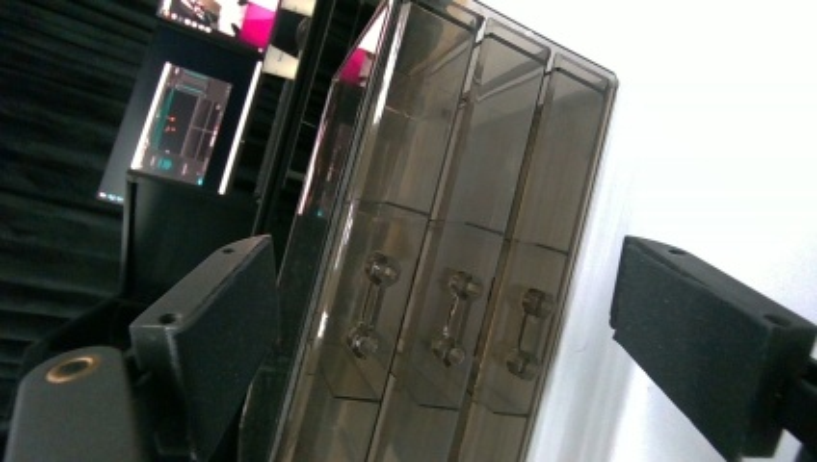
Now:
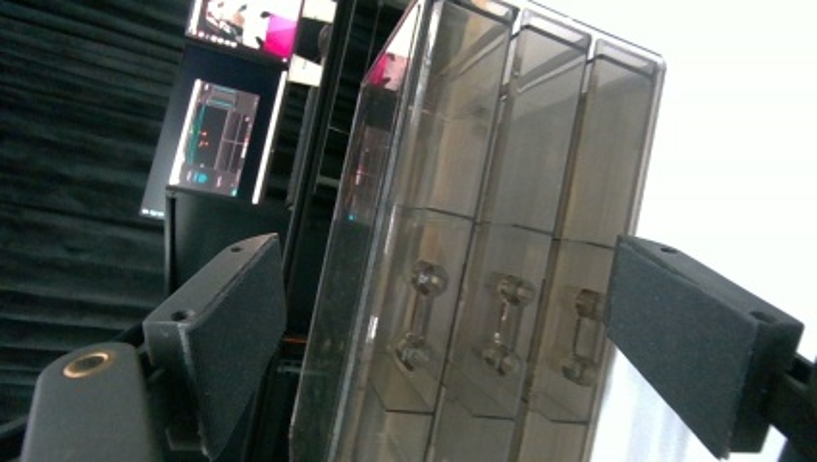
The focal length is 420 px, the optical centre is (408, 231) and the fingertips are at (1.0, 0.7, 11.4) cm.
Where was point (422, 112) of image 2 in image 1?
[387, 111]
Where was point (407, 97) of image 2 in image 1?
[371, 95]
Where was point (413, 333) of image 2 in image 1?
[364, 321]
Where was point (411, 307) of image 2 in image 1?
[363, 296]
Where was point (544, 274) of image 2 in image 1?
[494, 272]
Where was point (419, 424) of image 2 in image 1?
[366, 411]
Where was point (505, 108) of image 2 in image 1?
[464, 115]
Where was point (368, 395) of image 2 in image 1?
[318, 381]
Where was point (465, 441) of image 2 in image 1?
[410, 430]
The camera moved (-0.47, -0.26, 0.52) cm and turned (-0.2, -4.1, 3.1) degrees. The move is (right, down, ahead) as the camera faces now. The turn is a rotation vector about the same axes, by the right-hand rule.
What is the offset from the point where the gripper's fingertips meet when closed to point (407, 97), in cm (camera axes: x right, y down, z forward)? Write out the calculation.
In image 1: (371, 95)
Lens distortion: small
Corrected for the turn = (371, 95) rotated by (0.2, 4.1, -3.1) degrees = (394, 95)
Parallax in x = 394 - 407 = -13 px
Pixels from centre = 394 - 408 = -14 px
Depth = (focal length * move right - pixels from centre * move ahead) / parallax = (420 * (-0.47) - (-14) * 0.52) / (-13) = (-197.4 - (-7.28)) / (-13) = -190.12 / (-13) = 14.6 cm
Right of the camera = (x - centre x) * depth / focal length = (407 - 408) * 14.6 / 420 = 0.0 cm
Down from the camera = (y - centre y) * depth / focal length = (97 - 231) * 14.6 / 420 = -4.7 cm
Offset = (right, down, depth) - fingertips = (0.0, -4.7, 14.6) - (1.0, 0.7, 11.4) = (-1.0, -5.4, 3.2) cm
Is that point where the fingertips would close? no
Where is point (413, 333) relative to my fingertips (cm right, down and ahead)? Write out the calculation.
In image 1: (364, 321)
Lens distortion: small
Corrected for the turn = (364, 321) rotated by (0.2, 4.1, -3.1) degrees = (399, 320)
Parallax in x = 399 - 413 = -14 px
Pixels from centre = 399 - 408 = -9 px
Depth = (focal length * move right - pixels from centre * move ahead) / parallax = (420 * (-0.47) - (-9) * 0.52) / (-14) = (-197.4 - (-4.68)) / (-14) = -192.72 / (-14) = 13.8 cm
Right of the camera = (x - centre x) * depth / focal length = (413 - 408) * 13.8 / 420 = 0.2 cm
Down from the camera = (y - centre y) * depth / focal length = (333 - 231) * 13.8 / 420 = 3.4 cm
Offset = (right, down, depth) - fingertips = (0.2, 3.4, 13.8) - (1.0, 0.7, 11.4) = (-0.8, 2.7, 2.4) cm
Is that point where the fingertips would close? no
